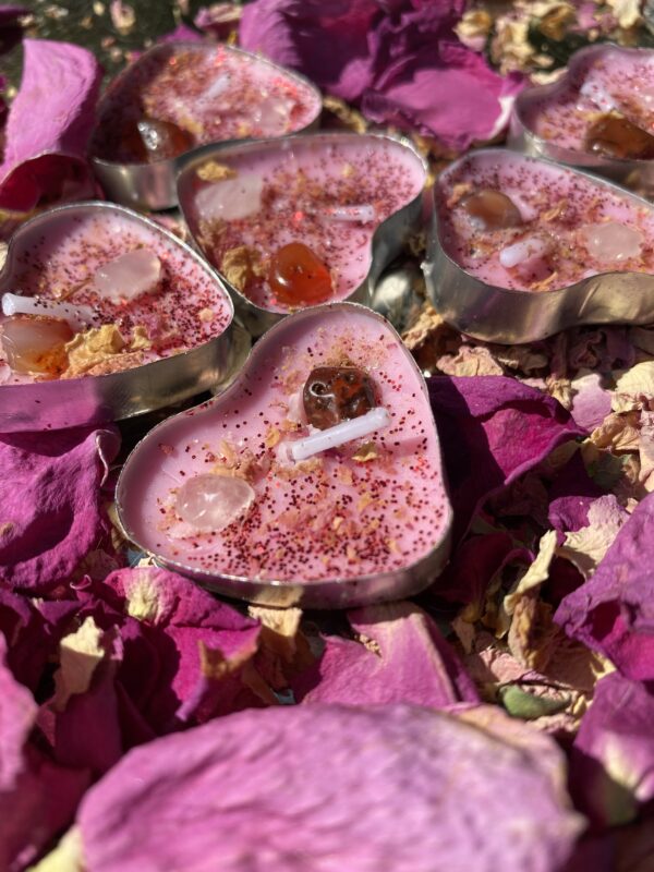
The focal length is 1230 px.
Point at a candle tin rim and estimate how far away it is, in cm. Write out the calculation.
Position in the image: (305, 589)
Opposite edges: (132, 451), (436, 576)
Size in pixels = √((436 − 132)² + (576 − 451)²) = 329 px
Physical size ≈ 3.5 cm
Distance from the camera = focal length × physical size / size in pixels = 1230 × 3.5 / 329 = 13.1 cm
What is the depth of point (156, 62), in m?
0.191
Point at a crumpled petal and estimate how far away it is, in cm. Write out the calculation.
Position in the image: (387, 663)
Opposite edges: (293, 685), (457, 661)
Size in pixels = √((457 − 293)² + (685 − 661)²) = 166 px
Physical size ≈ 1.7 cm
Distance from the camera = focal length × physical size / size in pixels = 1230 × 1.7 / 166 = 12.6 cm
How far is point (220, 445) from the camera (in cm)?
14.3
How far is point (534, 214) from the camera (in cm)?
16.5
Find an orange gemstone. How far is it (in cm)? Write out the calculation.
Position in the image: (155, 140)
Opposite edges: (122, 137), (192, 142)
Size in pixels = √((192 − 122)² + (142 − 137)²) = 70 px
Physical size ≈ 1.0 cm
Distance from the camera = focal length × physical size / size in pixels = 1230 × 1.0 / 70 = 17.6 cm
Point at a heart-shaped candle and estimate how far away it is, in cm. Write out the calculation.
Position in the image: (301, 470)
Opposite edges: (141, 545), (428, 411)
Size in pixels = √((428 − 141)² + (545 − 411)²) = 317 px
Physical size ≈ 3.6 cm
Distance from the camera = focal length × physical size / size in pixels = 1230 × 3.6 / 317 = 14.0 cm
